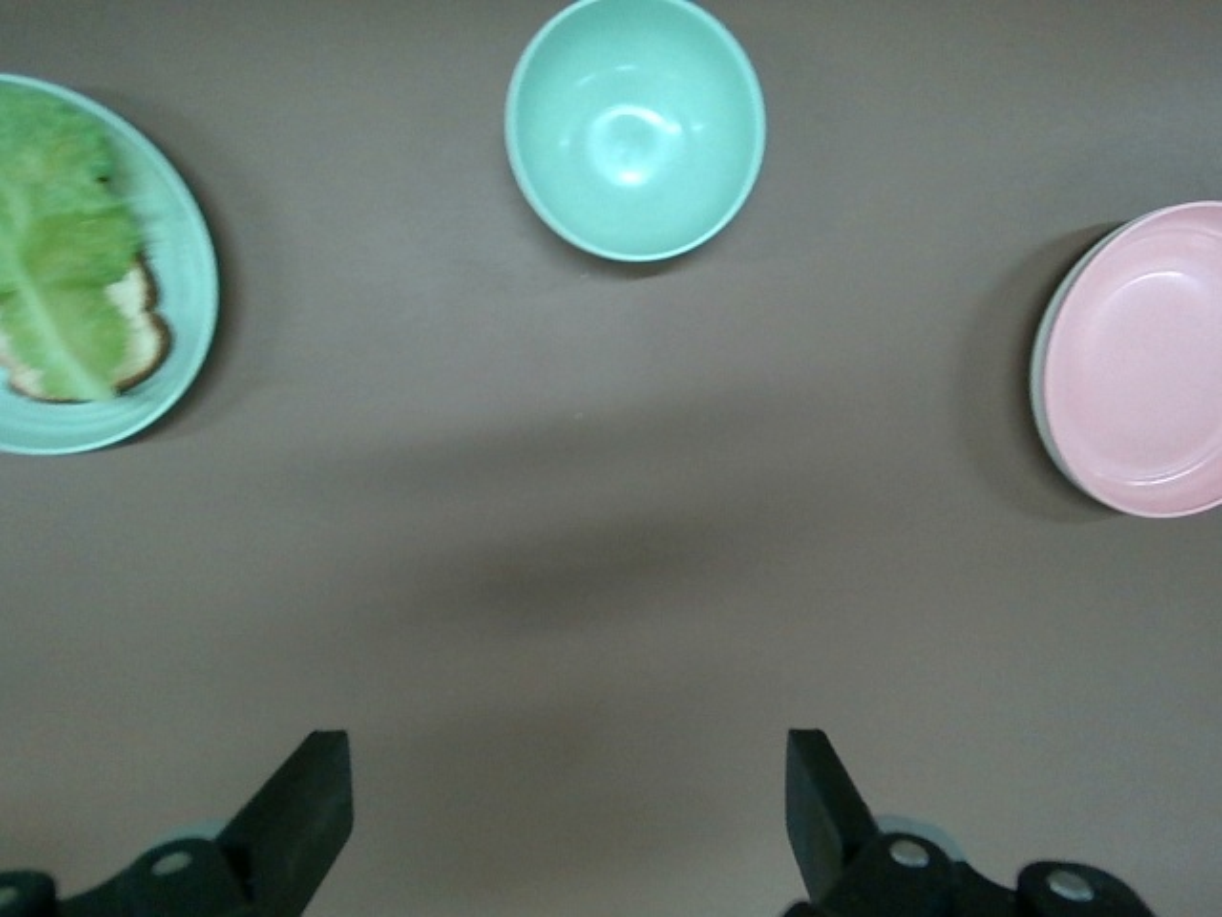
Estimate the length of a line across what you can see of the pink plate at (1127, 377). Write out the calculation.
Actual span ≈ 18.2 cm
Edges: (1127, 226), (1127, 511)
Apparent span = 511 − 226 = 285 px
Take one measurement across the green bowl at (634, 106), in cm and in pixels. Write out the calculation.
Actual span ≈ 13.5 cm
Edges: (506, 130), (764, 130)
Apparent span = 764 − 506 = 258 px
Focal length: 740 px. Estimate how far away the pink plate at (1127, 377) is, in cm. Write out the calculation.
Depth = focal length × actual span ÷ apparent span = 740 × 18.2 ÷ 285 = 47.3 cm
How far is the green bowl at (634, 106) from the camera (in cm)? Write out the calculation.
Depth = focal length × actual span ÷ apparent span = 740 × 13.5 ÷ 258 = 38.7 cm
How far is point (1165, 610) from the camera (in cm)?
52.7
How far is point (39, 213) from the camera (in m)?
0.381
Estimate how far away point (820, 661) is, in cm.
51.1
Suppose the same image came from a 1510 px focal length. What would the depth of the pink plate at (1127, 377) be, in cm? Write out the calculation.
Depth = focal length × actual span ÷ apparent span = 1510 × 18.2 ÷ 285 = 96.4 cm
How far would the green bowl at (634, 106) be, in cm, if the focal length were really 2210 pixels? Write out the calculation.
Depth = focal length × actual span ÷ apparent span = 2210 × 13.5 ÷ 258 = 115.6 cm
